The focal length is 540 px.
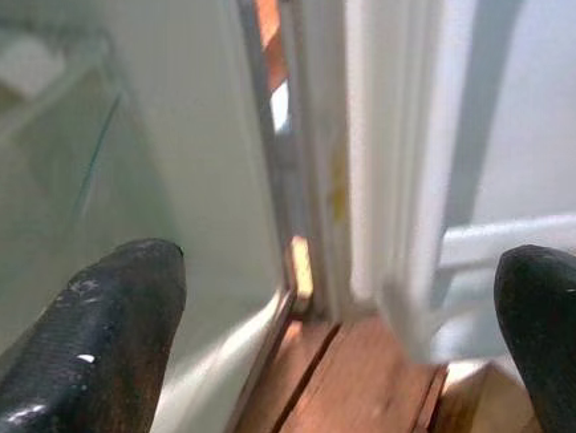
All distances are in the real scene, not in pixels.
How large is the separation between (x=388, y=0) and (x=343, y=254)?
205mm

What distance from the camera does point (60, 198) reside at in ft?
1.01

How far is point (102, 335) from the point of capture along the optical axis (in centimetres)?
6.6

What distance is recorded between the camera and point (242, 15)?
267 millimetres

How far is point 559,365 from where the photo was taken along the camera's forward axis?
0.08 metres

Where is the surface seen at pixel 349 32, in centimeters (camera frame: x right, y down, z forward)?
(2.7, -8.0, 23.7)

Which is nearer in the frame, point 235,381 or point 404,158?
point 404,158

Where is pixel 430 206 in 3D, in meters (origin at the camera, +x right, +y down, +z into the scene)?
(0.063, -0.004, 0.236)

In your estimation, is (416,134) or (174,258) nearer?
(174,258)

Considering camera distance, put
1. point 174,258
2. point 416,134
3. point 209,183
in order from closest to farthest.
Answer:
point 174,258, point 416,134, point 209,183

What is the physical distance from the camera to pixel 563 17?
252mm

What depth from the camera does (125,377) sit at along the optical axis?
7.0cm

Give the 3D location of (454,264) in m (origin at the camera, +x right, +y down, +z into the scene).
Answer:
(0.085, 0.025, 0.273)

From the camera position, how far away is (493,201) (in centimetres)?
33.8

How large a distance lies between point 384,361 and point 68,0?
1.156ft

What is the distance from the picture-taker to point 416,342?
0.32 meters

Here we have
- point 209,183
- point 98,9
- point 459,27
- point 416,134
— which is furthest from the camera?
point 209,183

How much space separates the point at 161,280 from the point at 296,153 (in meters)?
0.24

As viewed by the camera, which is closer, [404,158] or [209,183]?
[404,158]

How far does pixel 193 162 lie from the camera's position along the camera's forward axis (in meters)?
0.35

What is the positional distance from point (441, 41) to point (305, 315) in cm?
32.9

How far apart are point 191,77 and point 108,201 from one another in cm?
10.0

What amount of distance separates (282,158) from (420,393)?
0.24 m
